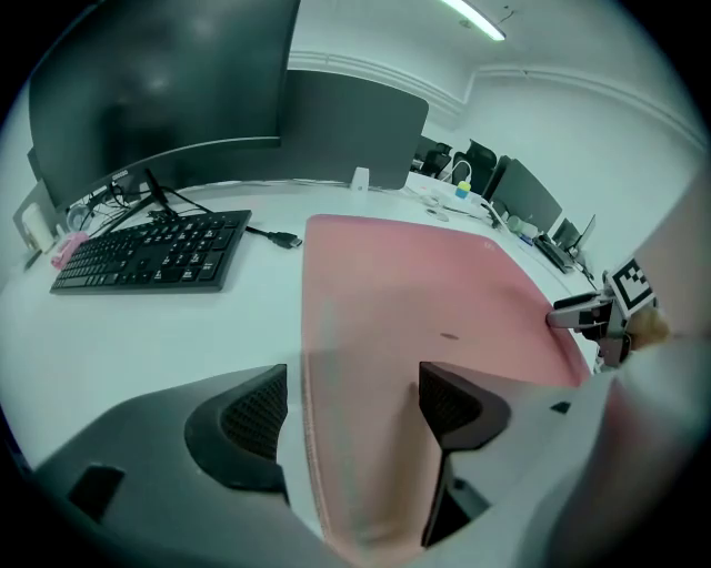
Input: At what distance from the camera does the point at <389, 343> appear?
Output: 10.6 centimeters.
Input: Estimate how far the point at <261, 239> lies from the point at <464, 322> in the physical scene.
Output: 23.8 centimeters.
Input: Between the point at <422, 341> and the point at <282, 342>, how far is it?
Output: 10.1 centimeters.
